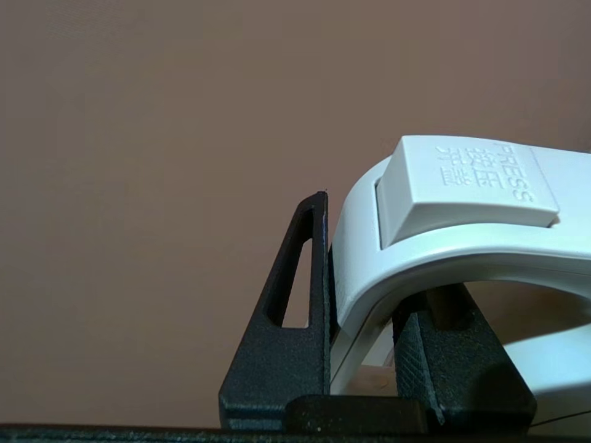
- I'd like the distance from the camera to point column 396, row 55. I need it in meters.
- Approximately 0.342 m
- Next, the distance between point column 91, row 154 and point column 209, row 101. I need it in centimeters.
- Approximately 9.7 cm
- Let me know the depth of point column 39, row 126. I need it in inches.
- Approximately 11.6 in
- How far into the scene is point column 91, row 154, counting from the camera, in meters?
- Approximately 0.313 m
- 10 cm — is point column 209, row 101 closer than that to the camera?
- No
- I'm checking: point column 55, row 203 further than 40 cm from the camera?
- No
